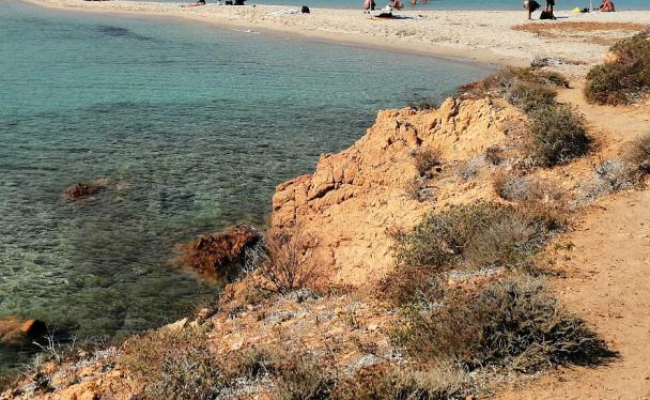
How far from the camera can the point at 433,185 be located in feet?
41.8

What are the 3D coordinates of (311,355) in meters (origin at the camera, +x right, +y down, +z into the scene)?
(-0.16, 1.50, 7.45)

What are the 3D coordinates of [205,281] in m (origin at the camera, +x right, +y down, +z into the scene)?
(-1.93, 1.29, 11.84)

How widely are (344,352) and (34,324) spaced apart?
16.1 ft

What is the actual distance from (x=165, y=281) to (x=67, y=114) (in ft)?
38.1

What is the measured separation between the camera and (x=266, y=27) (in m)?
39.6

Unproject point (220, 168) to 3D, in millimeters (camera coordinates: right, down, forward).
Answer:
(-2420, -733, 16850)

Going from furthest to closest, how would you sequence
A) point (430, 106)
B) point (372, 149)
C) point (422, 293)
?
point (430, 106), point (372, 149), point (422, 293)

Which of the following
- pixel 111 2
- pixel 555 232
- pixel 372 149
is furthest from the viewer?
pixel 111 2

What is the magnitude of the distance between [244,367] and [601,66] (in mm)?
12936

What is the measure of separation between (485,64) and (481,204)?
1895 cm

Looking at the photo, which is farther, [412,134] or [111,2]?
[111,2]

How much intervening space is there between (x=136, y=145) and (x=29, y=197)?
4.12 m

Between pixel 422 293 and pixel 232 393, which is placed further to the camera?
pixel 422 293

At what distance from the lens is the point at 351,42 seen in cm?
3476

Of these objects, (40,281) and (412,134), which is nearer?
(40,281)

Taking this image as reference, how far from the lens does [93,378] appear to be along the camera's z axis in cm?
805

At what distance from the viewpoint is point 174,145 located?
18430 mm

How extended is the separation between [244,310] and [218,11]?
3844 centimetres

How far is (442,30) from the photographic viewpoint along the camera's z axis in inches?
1401

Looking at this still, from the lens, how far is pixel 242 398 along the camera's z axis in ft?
22.6

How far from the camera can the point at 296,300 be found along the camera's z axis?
986 centimetres

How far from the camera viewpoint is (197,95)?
23.9 metres
